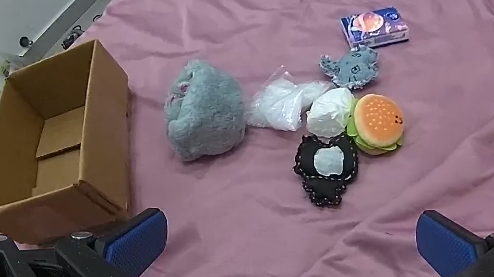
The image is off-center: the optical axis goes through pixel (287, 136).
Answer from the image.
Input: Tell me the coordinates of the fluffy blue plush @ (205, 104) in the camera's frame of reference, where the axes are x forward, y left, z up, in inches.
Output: [13.9, 3.1, 0.5]
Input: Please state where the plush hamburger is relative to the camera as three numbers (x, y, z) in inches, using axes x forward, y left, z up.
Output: [13.7, -3.1, -0.2]
